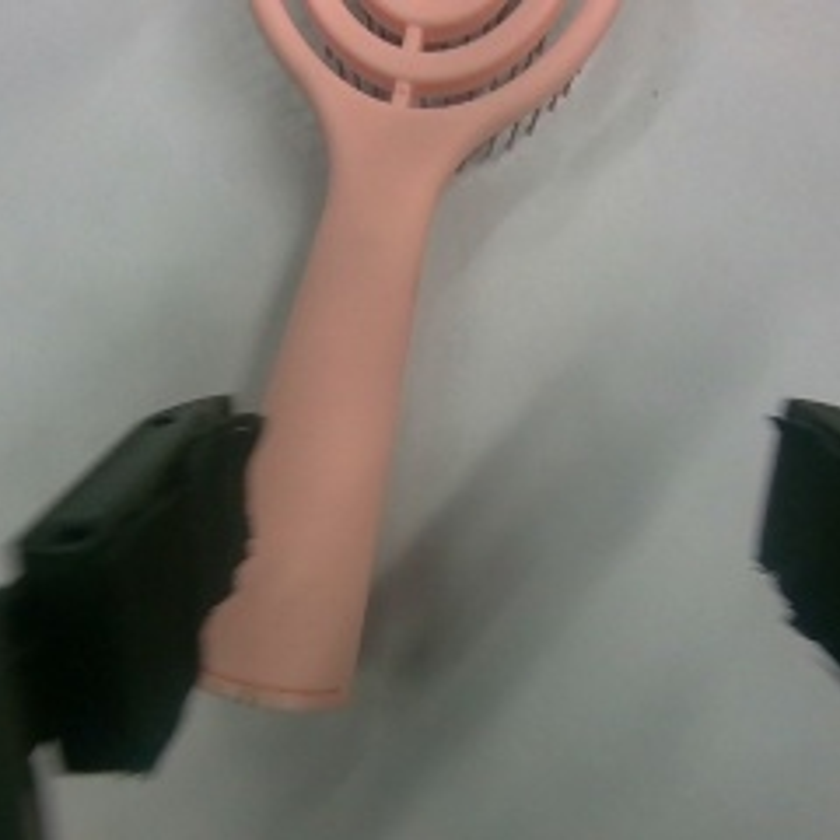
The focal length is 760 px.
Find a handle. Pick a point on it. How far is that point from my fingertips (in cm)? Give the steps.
Where the fingertips would meet: at (498, 471), depth ≈ 11.4 cm
Handle: at (281, 638), depth ≈ 11.0 cm
Ahead = object depth − fingertip depth = 11.0 − 11.4 = -0.4 cm
Right of the fingertips ≈ -3.2 cm
Down from the fingertips ≈ 2.4 cm
Straight-line distance = √(ahead² + right² + down²) = √((-0.4)² + (-3.2)² + 2.4²) = 4.0 cm
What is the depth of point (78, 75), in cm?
16.8
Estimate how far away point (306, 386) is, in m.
0.130
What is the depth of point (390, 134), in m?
0.134
